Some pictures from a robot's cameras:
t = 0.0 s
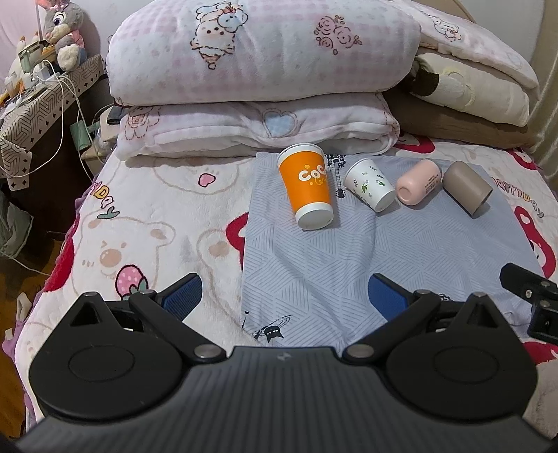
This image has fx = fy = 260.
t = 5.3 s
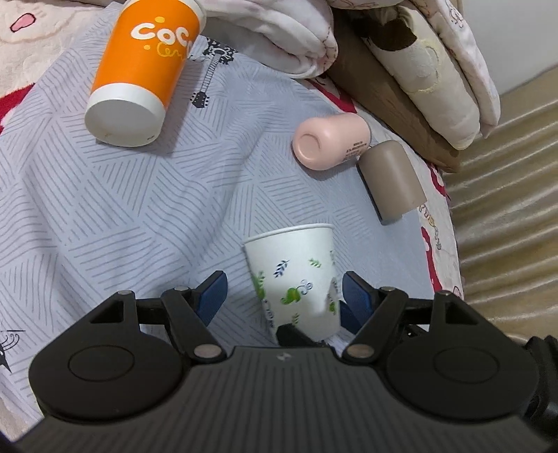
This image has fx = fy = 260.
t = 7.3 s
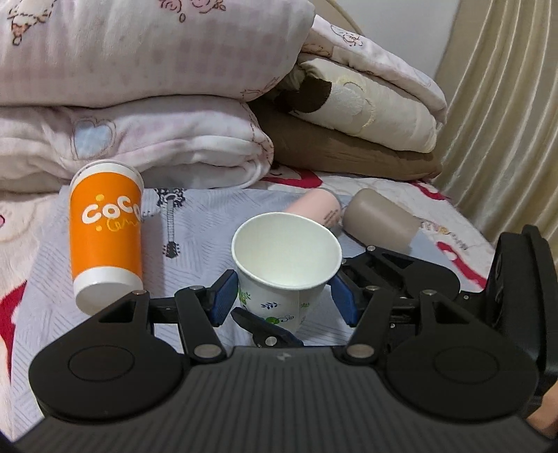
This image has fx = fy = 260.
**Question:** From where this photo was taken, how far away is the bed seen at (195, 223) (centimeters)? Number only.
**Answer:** 30.4

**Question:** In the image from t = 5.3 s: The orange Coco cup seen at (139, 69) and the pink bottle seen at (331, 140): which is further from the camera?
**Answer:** pink bottle

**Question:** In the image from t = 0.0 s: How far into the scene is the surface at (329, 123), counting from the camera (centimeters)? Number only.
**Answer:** 50.0

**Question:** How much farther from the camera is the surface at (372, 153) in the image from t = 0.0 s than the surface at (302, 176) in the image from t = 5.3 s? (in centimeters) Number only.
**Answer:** 26.9

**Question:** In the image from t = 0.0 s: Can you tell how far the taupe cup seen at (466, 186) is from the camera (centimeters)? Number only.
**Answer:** 43.1

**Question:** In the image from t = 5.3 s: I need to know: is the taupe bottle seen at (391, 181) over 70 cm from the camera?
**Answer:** no

